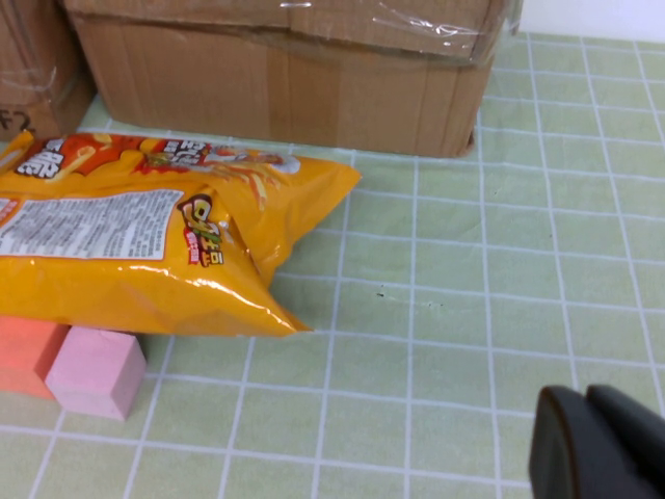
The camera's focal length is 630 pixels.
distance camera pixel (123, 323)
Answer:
The camera sees pixel (123, 323) at a depth of 12.9 inches.
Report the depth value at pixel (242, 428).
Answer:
Pixel (242, 428) appears at a camera distance of 13.6 inches.
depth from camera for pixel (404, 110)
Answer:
The camera sees pixel (404, 110) at a depth of 17.1 inches.
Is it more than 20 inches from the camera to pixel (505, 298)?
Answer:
No
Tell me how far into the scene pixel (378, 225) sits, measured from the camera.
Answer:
Pixel (378, 225) appears at a camera distance of 17.0 inches.
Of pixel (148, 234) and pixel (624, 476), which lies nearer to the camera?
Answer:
Between pixel (148, 234) and pixel (624, 476), the one more in the foreground is pixel (624, 476).
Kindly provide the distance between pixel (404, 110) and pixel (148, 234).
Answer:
The vector from pixel (404, 110) to pixel (148, 234) has a length of 8.3 inches.
